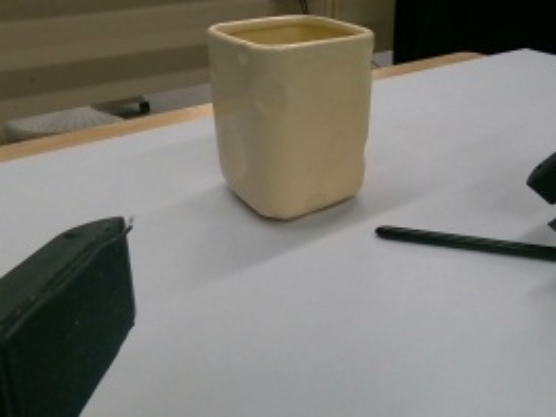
Taking its longest dimension, the cream square cup located at (x=289, y=60) measures about 0.138 m.
